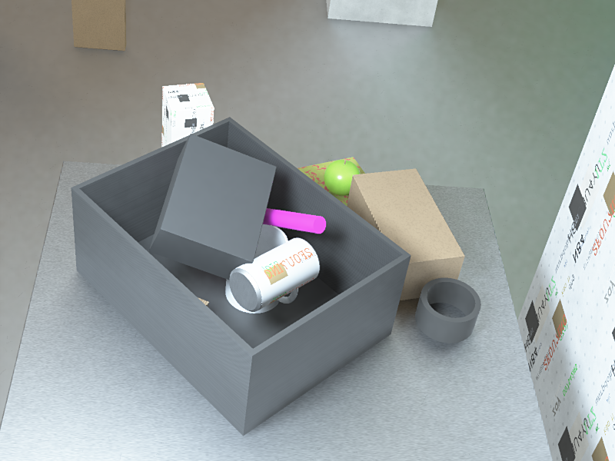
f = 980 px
### Where along the depth axis is the spot at 325,218, counting from the camera? In metres, please.
1.50 m

### How far away from the viewer does the box at pixel 214,208 sit? In metres, please.
1.38 m

### Is it the case that the spot at 517,162 is closer to the camera than the spot at 124,297? (Y/N)
N

### How far does the camera sit from the can at pixel 274,274? In metres, please.
1.36 m

